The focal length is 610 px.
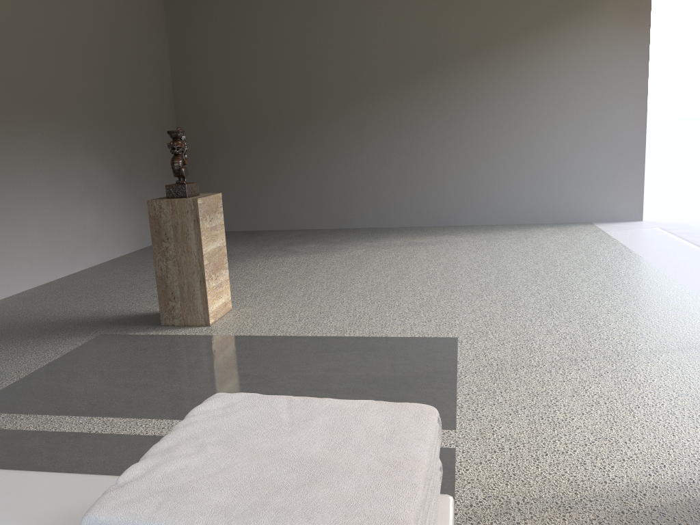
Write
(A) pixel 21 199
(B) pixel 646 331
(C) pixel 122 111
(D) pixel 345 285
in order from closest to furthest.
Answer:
(B) pixel 646 331 → (D) pixel 345 285 → (A) pixel 21 199 → (C) pixel 122 111

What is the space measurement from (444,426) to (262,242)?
13.8 ft

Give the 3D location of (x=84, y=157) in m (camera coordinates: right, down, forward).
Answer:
(-2.25, -0.84, 5.13)

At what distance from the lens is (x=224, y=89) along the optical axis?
661 cm

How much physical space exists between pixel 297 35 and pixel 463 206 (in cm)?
250

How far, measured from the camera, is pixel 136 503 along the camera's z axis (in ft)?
1.87

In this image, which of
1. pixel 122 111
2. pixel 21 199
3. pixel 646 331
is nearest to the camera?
pixel 646 331

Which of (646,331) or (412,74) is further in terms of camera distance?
(412,74)

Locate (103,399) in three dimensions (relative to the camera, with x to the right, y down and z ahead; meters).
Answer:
(-0.98, 0.57, 2.40)

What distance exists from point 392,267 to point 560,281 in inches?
48.4

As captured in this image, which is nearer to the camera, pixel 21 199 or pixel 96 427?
pixel 96 427

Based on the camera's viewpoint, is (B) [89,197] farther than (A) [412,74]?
No

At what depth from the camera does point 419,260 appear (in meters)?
4.74

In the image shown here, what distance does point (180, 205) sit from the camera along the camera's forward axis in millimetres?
3195

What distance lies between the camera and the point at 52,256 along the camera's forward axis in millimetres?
4718

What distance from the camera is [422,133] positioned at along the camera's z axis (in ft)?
20.8

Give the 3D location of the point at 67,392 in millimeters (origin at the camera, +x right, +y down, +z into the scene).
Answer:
(-1164, 559, 2497)

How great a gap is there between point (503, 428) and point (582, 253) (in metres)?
3.03

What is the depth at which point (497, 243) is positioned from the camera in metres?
5.33

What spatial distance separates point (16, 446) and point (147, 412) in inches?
17.1

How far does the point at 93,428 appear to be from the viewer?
2156 mm

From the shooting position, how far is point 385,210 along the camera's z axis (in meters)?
6.56

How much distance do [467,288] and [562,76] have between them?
3.23m
